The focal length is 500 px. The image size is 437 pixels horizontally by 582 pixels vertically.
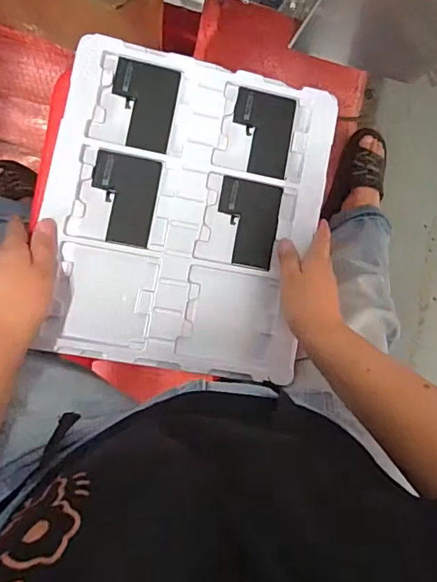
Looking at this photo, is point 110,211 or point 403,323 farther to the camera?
point 403,323

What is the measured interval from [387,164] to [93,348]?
0.790 m

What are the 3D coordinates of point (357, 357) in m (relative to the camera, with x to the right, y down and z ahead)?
(0.119, 0.054, 0.426)

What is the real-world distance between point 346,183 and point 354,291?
1.453 feet

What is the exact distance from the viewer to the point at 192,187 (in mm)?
511

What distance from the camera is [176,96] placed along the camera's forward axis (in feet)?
1.659

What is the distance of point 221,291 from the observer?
1.736 ft

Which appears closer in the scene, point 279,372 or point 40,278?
point 40,278

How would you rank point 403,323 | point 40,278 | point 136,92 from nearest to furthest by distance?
point 40,278 → point 136,92 → point 403,323

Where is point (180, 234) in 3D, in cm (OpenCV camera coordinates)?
(-3.9, -6.1, 51.5)

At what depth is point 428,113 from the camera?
3.483 feet

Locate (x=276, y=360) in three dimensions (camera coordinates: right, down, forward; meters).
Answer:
(0.062, 0.069, 0.532)

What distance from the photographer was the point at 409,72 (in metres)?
1.034

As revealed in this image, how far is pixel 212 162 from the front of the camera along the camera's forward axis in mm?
512

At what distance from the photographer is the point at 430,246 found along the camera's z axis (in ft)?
3.548

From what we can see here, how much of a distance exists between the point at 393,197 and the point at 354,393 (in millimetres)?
737

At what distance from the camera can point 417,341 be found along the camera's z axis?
110.6cm

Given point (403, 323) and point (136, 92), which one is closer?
point (136, 92)

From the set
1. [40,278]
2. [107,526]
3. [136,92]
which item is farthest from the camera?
[136,92]

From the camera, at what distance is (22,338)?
0.422 meters

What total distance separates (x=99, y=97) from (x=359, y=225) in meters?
0.539

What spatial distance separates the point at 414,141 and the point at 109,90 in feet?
2.602

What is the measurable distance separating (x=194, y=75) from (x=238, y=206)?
14.7 cm
